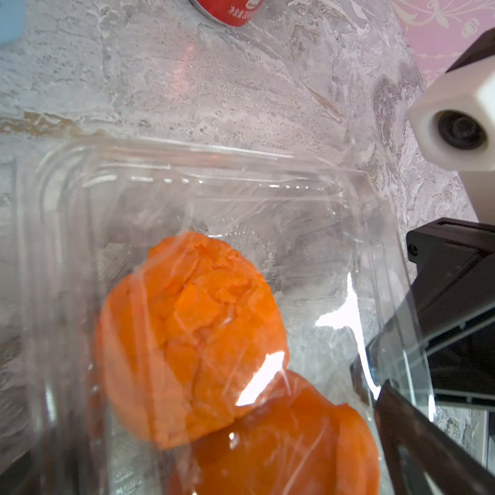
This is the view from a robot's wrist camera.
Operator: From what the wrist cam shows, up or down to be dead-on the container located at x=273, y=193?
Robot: up
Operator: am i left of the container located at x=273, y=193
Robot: yep
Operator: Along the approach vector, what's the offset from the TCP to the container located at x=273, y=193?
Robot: around 130 mm
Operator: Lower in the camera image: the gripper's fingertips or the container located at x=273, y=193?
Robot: the gripper's fingertips
